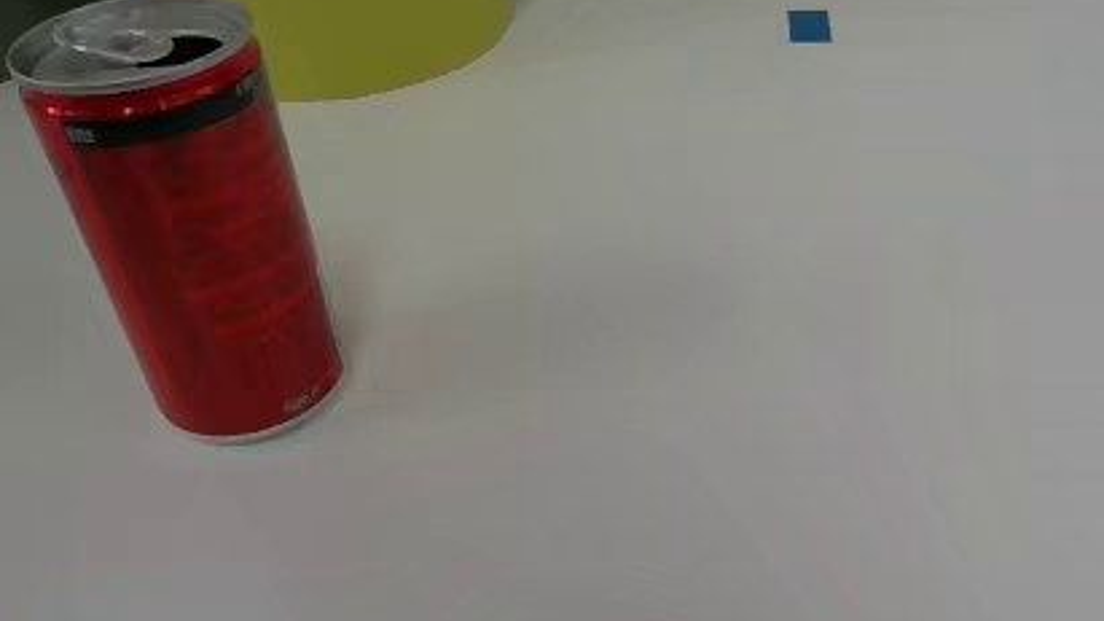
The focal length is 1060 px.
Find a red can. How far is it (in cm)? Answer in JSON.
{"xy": [173, 149], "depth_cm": 22.5}
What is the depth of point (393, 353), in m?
0.312
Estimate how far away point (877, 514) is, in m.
0.256
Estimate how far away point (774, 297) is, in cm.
32.5
